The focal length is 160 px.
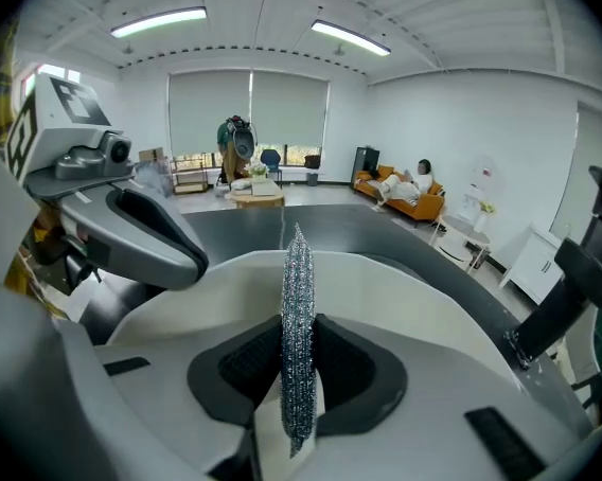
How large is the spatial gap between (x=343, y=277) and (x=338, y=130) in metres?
3.915

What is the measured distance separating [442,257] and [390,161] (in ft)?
10.993

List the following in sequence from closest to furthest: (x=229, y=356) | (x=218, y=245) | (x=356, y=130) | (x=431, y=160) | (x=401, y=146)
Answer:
(x=229, y=356), (x=218, y=245), (x=431, y=160), (x=401, y=146), (x=356, y=130)

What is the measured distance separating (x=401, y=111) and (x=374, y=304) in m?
3.648

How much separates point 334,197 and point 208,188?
2.628m

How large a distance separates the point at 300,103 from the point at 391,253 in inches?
151.00

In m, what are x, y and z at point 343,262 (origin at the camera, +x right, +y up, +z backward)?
(0.049, -0.025, -0.181)

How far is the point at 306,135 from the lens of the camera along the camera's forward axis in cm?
313.4

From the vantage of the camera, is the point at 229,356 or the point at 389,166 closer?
the point at 229,356

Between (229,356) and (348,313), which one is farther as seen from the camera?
(348,313)

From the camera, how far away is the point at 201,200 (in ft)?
8.511

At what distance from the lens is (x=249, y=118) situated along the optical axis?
105.56 inches

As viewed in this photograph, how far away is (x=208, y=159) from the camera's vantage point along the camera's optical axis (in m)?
2.859

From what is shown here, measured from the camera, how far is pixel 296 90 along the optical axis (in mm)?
2557

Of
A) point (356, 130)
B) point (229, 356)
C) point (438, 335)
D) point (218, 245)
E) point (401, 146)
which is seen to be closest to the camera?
point (229, 356)

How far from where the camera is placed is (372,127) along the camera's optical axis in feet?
9.529

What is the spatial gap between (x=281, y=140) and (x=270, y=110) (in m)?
0.667

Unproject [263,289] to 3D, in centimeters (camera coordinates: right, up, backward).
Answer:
(-3.7, -4.9, -15.3)

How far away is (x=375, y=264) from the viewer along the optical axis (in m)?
0.182

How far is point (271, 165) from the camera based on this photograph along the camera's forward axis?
3.117 meters

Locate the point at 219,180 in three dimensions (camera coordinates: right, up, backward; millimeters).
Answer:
(-1610, 1180, -2862)

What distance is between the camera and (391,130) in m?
2.502
